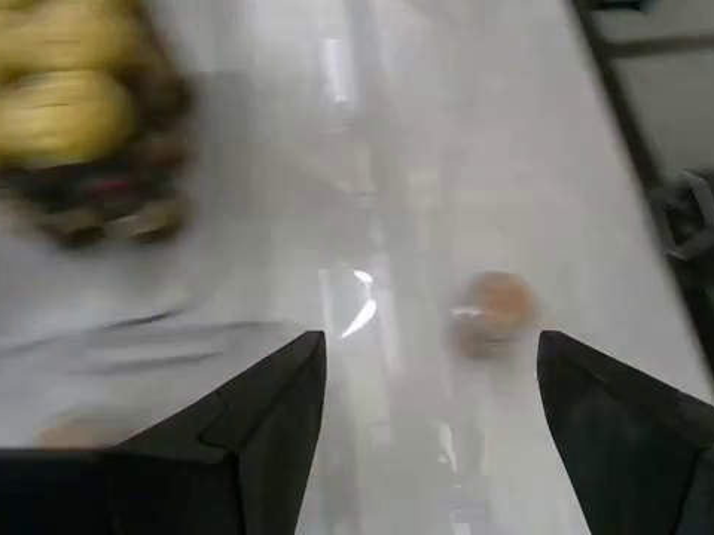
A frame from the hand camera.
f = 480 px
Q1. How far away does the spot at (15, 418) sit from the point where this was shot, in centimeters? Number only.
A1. 30.3

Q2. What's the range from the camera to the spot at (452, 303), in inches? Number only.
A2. 12.4

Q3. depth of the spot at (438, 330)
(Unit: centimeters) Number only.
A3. 30.8

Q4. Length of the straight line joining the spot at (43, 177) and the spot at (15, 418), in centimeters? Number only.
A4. 15.0

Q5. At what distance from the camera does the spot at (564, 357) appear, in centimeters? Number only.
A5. 8.9

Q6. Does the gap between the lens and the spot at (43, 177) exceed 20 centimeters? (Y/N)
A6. Y

